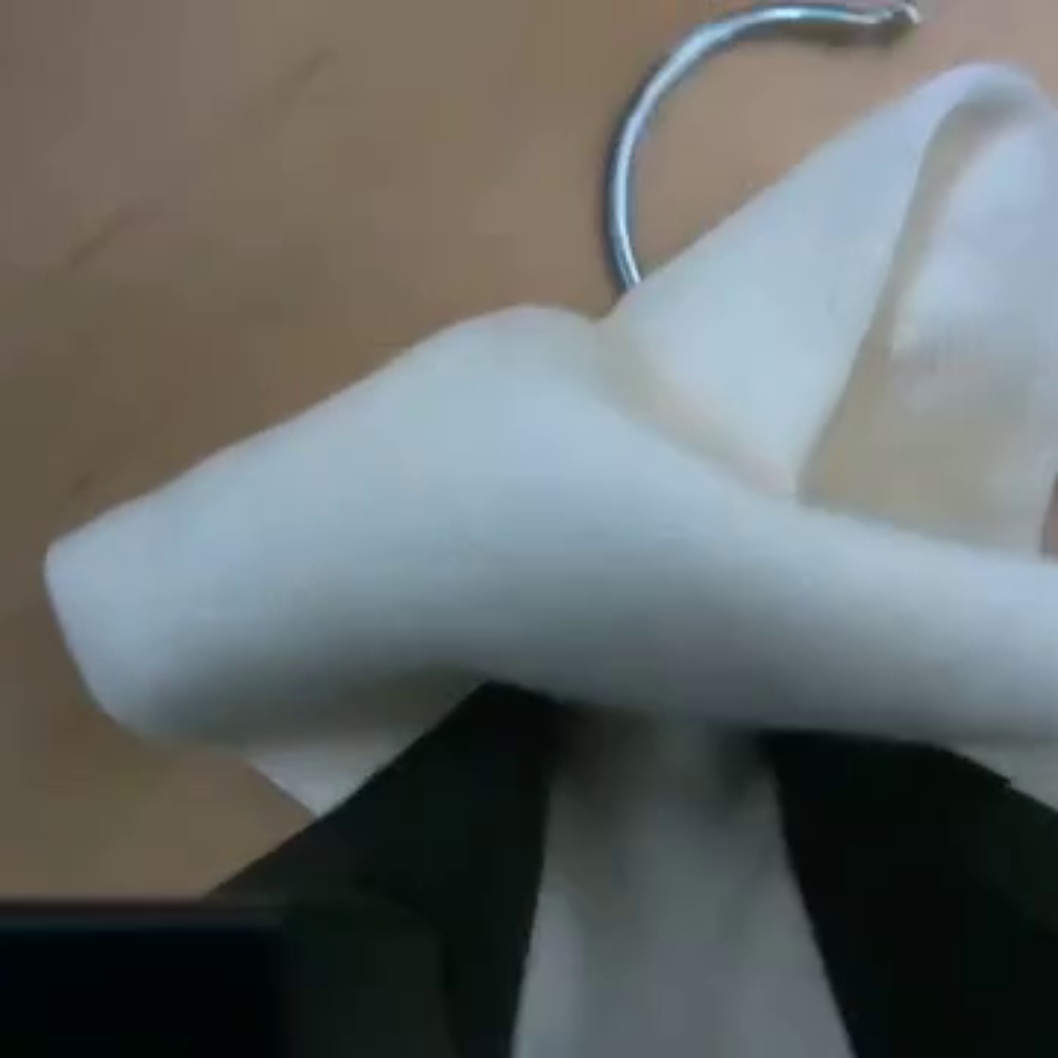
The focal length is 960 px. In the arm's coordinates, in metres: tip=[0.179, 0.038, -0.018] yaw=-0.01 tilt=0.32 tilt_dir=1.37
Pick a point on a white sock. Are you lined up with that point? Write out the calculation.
White sock: pixel (650, 809)
Going straight down, the gripper lands at: (661, 702)
Gap right in the image ≈ -0.001 m
Gap up in the image ≈ -0.011 m
Image right, in the arm's axes = (cos(yaw), sin(yaw)) = (cos(-0.01), sin(-0.01)) = (1.000, -0.010)
Image up, in the arm's axes = (-sin(yaw), cos(yaw)) = (0.010, 1.000)
Move = gap right × image right + gap up × image up = -0.001 × (1.000, -0.010) + (-0.011) × (0.010, 1.000) = (-0.001, -0.011) m
Target = tip + move = (0.179, 0.038) + (-0.001, -0.011) = (0.178, 0.027) m
Length of the move = √((-0.001)² + (-0.011)²) = 0.011 m
Lined up (within 0.02 m)? 0.011 < 0.02, so yes
